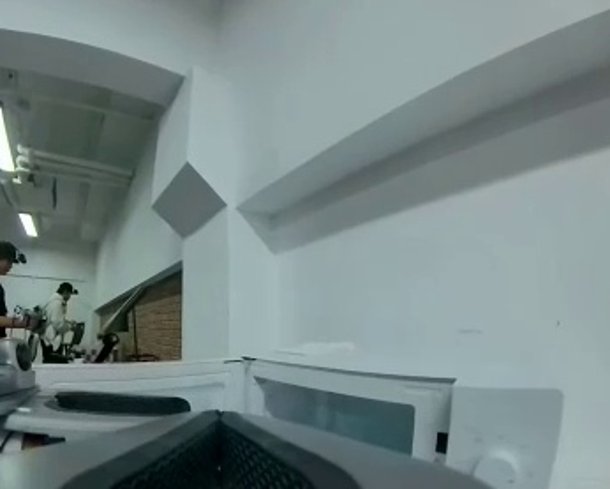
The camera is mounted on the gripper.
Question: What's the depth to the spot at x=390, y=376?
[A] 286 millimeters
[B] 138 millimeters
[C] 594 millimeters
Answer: A

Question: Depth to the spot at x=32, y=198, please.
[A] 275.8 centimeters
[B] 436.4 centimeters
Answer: A

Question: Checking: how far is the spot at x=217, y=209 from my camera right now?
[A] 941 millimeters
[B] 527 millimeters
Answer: A

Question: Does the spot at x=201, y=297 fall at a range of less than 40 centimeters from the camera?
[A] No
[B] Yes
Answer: A

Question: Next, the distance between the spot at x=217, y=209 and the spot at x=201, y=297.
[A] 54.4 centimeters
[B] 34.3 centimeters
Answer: B

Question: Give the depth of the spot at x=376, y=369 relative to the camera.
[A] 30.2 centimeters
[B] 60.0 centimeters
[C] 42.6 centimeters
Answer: A

